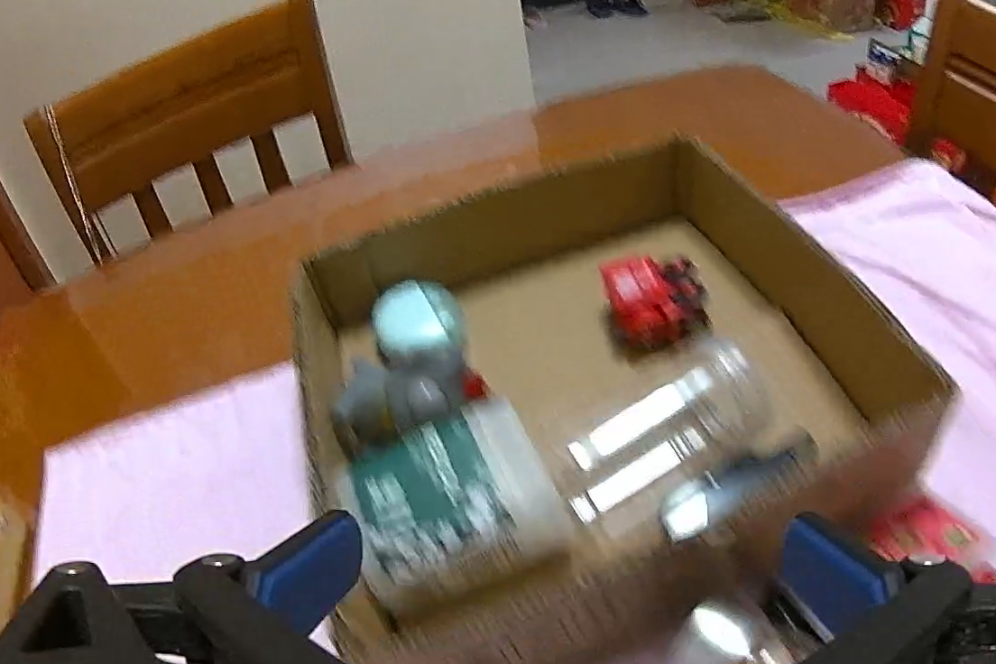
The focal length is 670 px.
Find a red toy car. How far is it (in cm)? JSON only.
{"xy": [659, 300], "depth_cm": 34.5}
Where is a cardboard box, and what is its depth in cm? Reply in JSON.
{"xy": [518, 251], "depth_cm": 41.2}
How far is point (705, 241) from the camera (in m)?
0.421
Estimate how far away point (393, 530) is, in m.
0.246
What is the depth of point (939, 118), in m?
0.563
